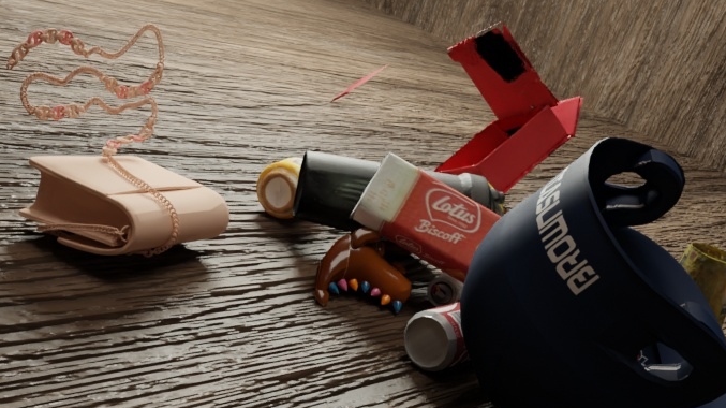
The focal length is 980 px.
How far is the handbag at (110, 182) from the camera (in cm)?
82.0
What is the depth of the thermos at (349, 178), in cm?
103.4
